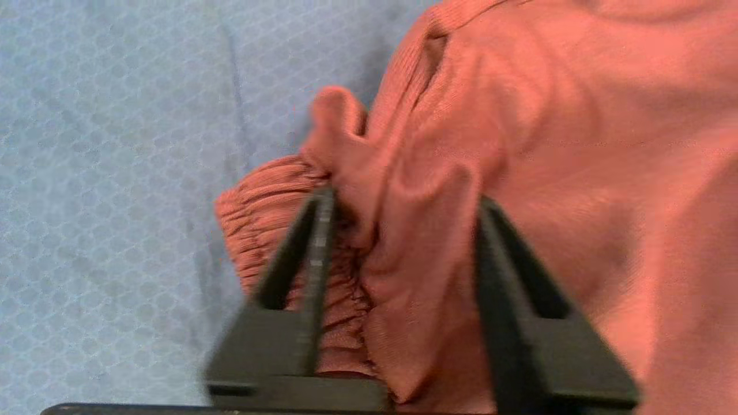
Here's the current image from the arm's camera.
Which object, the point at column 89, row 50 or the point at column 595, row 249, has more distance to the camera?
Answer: The point at column 89, row 50
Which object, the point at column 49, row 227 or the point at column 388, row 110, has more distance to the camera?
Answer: The point at column 49, row 227
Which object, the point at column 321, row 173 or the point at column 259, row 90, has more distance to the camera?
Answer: The point at column 259, row 90
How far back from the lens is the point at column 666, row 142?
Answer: 0.150 meters
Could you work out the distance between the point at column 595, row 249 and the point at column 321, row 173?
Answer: 0.102 meters
